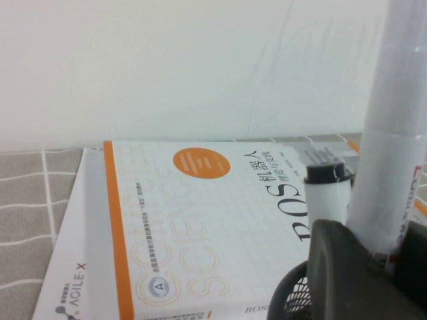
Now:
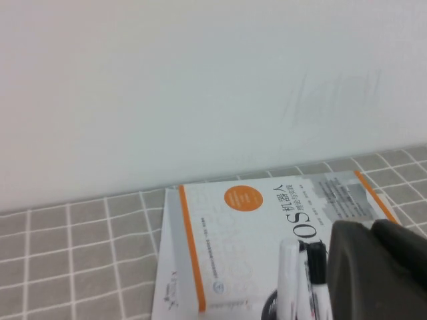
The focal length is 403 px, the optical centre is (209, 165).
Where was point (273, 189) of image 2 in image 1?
[244, 155]
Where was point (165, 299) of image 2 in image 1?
[57, 310]
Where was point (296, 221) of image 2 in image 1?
[281, 194]
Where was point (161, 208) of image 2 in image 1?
[73, 173]
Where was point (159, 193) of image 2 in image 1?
[72, 154]
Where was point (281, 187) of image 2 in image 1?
[255, 153]
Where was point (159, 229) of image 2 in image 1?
[65, 201]
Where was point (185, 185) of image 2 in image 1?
[114, 141]
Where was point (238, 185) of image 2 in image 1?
[194, 147]
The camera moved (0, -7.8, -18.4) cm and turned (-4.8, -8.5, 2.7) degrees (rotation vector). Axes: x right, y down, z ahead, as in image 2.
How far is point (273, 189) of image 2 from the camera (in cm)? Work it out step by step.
In image 1: (244, 155)
Lens distortion: small
Corrected for the turn = (244, 155) rotated by (4.8, 8.5, -2.7) degrees = (305, 117)
Disparity in y = 117 − 189 = -72 px
Pixels from centre = 117 − 165 = -48 px
Depth = (focal length × move down − pixels from centre × move ahead) ÷ disparity = (403 × (-7.8) − (-48) × (-18.4)) ÷ (-72) = (-3143.4 − 883.2) ÷ (-72) = -4026.6 ÷ (-72) = 55.9 cm
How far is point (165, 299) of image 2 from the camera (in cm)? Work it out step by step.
In image 1: (57, 310)
Lens distortion: small
Corrected for the turn = (57, 310) rotated by (4.8, 8.5, -2.7) degrees = (131, 273)
Disparity in x = 131 − 165 = -34 px
Pixels from centre = 131 − 209 = -78 px
Depth = (focal length × move right − pixels from centre × move ahead) ÷ disparity = (403 × 0 − (-78) × (-18.4)) ÷ (-34) = (0 − 1435.2) ÷ (-34) = -1435.2 ÷ (-34) = 42.2 cm
